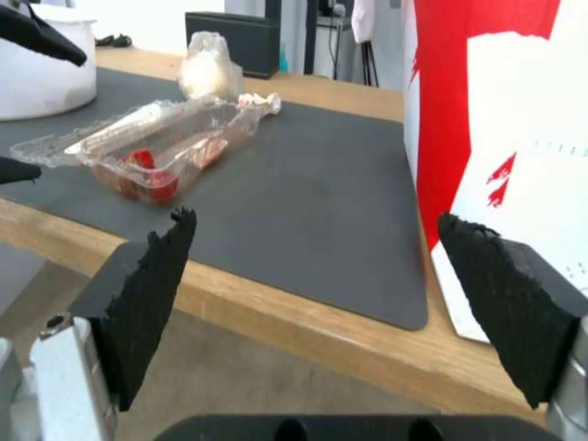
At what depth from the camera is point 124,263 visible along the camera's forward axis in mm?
89

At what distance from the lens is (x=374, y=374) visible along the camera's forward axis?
0.203 m

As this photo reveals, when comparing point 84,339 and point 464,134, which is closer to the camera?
point 84,339

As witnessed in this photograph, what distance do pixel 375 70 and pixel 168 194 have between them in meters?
2.887

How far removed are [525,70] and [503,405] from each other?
5.65 inches

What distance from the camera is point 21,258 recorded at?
4.101 feet

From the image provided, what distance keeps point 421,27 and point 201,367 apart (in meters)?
1.068

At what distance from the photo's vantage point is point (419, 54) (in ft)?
0.708

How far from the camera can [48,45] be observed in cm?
20.1

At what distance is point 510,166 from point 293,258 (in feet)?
0.500

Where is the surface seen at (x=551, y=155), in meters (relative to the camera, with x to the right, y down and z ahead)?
(0.131, -0.025, 0.152)

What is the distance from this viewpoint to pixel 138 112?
40.1 centimetres

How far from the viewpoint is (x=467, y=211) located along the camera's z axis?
18.0 cm

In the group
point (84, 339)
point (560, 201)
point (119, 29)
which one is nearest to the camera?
point (84, 339)

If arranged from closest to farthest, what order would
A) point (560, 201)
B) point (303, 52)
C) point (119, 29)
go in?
point (560, 201) < point (119, 29) < point (303, 52)

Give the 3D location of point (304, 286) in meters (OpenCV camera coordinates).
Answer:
(0.007, 0.036, 0.225)

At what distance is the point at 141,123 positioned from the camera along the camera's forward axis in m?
0.341

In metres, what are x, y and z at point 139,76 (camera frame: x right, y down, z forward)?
(-0.324, -0.226, 0.617)

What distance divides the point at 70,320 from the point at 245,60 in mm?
686

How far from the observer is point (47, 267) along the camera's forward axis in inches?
53.59

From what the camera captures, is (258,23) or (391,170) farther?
(258,23)

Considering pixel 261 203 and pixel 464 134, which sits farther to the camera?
pixel 261 203

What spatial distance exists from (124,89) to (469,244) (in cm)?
59.5
